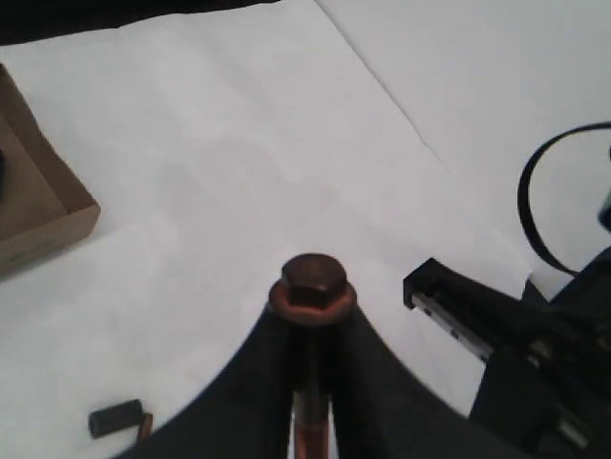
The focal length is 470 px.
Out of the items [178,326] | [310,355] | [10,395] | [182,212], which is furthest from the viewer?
[182,212]

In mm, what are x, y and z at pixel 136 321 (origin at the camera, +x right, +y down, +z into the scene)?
(-135, 89, 376)

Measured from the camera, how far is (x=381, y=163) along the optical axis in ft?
2.141

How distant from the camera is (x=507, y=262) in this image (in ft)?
2.334

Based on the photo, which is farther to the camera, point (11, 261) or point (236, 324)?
point (236, 324)

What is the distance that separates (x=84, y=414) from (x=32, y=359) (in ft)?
0.170

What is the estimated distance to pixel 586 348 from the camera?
0.148 metres

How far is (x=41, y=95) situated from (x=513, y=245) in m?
0.627

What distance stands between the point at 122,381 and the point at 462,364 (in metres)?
0.385

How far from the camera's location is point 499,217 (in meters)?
0.693

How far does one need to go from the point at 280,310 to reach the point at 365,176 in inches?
20.76

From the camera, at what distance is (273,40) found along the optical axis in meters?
0.645

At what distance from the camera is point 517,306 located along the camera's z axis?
169mm

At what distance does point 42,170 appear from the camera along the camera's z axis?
1.263 feet

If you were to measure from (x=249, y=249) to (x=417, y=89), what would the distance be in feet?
1.251

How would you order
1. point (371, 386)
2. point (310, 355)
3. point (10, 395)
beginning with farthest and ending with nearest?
point (10, 395), point (310, 355), point (371, 386)

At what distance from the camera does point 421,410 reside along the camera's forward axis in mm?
70

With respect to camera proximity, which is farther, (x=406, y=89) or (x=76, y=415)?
(x=406, y=89)

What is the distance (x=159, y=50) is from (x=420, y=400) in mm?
525

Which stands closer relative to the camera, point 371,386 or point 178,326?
point 371,386

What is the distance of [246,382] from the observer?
79 mm

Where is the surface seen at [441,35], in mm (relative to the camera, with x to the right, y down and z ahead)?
(183, -234, 643)

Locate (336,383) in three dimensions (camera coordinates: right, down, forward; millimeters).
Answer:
(6, 37, 100)
